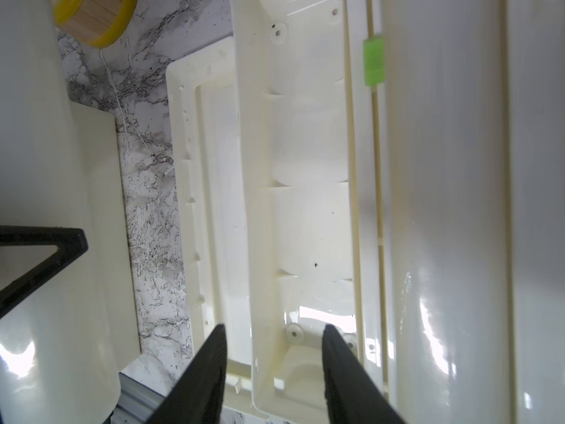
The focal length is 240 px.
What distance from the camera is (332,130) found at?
0.211 m

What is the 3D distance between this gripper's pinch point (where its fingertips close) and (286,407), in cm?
15.0

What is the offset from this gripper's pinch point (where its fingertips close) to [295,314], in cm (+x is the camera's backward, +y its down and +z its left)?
(-14.8, 4.8, -1.5)

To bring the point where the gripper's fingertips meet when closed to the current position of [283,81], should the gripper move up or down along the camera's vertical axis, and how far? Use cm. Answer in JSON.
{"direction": "up", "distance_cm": 16.5}

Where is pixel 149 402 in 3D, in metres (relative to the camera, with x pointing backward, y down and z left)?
(-0.351, 0.262, 0.197)

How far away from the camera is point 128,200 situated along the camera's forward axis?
33.7cm

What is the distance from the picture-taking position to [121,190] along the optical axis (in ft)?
1.120

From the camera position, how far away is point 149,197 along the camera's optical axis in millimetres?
319

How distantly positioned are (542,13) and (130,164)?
0.398 m

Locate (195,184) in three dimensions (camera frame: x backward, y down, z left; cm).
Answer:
(-28.3, -3.1, 10.6)

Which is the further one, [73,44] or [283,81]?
[73,44]

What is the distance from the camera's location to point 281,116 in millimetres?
229

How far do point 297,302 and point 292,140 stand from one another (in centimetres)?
15.0

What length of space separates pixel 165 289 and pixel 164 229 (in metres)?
0.076

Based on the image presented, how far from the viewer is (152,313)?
1.096ft

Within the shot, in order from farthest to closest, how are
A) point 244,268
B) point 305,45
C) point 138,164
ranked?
1. point 138,164
2. point 244,268
3. point 305,45

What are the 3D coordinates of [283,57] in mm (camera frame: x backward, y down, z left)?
(-224, -138, 0)

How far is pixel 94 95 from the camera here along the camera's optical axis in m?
0.356

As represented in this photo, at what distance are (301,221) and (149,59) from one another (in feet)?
0.935

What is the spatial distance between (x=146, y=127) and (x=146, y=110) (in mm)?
20

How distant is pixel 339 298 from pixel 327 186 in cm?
9.8

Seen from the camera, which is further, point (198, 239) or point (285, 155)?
point (198, 239)

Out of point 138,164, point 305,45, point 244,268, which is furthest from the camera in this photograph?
point 138,164

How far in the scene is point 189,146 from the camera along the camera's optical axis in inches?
10.96

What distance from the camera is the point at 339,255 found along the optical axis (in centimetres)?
22.1

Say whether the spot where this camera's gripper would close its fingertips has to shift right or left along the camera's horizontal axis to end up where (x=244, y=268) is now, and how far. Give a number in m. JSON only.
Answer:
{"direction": "left", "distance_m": 0.041}
